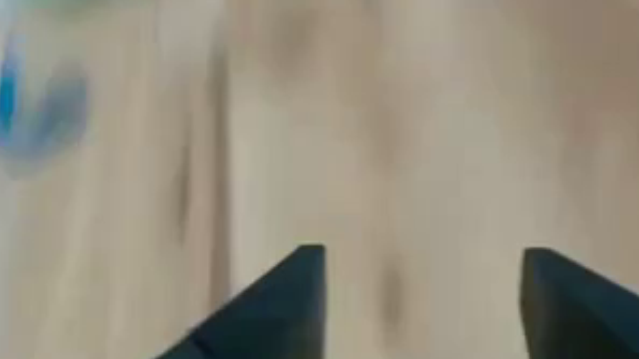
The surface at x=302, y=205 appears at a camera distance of 25cm.
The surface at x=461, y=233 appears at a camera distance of 23cm.
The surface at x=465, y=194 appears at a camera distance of 23cm.
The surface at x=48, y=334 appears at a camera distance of 25cm.
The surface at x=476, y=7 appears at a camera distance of 29cm.
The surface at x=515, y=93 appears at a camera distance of 26cm.
